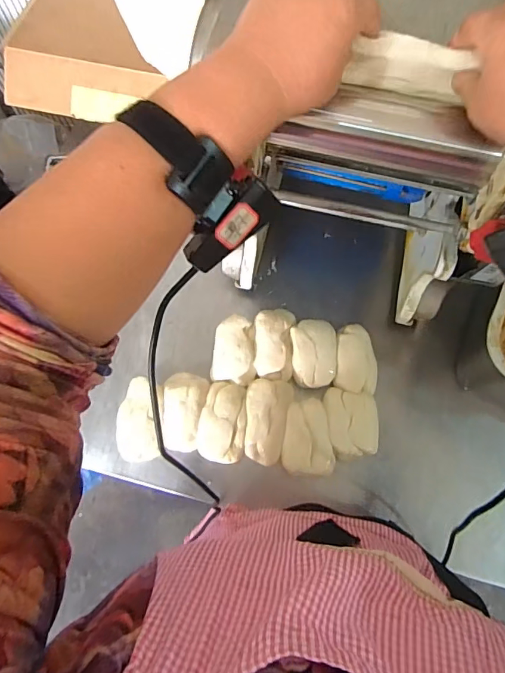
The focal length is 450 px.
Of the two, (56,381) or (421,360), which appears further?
(421,360)

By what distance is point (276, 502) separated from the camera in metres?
0.57

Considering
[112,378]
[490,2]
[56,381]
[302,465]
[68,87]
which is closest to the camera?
[56,381]

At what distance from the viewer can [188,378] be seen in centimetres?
58.4

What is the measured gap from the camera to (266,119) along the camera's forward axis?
252 mm

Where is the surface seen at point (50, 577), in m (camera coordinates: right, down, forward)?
(-0.089, 0.105, 0.214)

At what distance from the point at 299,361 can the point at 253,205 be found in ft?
1.03

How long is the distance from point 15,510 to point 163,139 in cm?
18.8

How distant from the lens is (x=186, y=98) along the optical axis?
23.5 cm

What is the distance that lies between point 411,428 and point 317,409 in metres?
0.14

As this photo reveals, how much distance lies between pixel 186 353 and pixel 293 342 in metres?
0.15

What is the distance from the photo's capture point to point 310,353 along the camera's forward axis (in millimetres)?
574

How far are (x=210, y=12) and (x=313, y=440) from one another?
443 millimetres

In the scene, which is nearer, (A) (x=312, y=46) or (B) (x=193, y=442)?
(A) (x=312, y=46)

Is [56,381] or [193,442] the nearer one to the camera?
[56,381]

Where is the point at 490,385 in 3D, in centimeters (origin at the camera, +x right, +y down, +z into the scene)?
(30.1, 6.1, 57.5)

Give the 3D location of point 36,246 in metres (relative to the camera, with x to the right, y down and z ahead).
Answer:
(-0.103, -0.043, 0.216)

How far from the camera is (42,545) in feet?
0.68

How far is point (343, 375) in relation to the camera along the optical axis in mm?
574

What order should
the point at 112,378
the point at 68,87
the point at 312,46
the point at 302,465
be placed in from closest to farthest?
the point at 312,46 < the point at 302,465 < the point at 112,378 < the point at 68,87

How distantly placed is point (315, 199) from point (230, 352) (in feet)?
0.79

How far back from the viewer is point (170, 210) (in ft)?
0.79

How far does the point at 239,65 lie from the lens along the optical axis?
0.783ft
